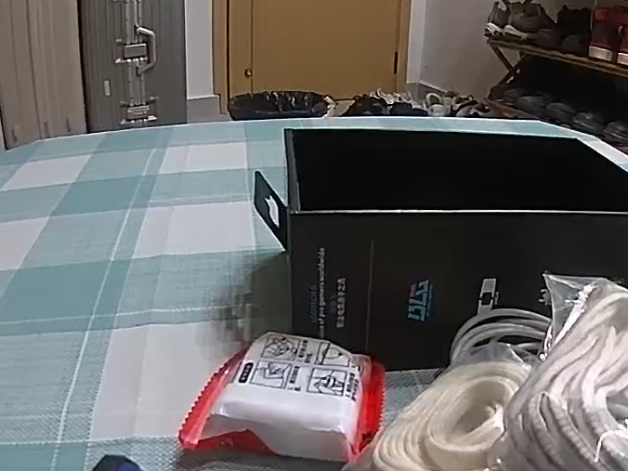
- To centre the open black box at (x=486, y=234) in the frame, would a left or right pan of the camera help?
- right
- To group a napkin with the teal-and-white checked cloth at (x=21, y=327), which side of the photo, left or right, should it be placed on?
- left
